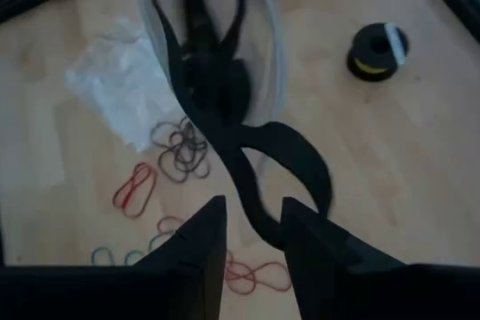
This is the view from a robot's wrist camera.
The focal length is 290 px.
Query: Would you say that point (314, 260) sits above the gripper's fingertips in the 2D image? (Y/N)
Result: N
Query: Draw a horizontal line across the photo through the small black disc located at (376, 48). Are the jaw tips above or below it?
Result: below
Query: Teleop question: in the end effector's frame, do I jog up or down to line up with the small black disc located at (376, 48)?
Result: up
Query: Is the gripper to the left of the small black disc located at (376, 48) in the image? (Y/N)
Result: Y
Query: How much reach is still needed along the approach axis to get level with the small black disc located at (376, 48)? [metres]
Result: about 0.301 metres
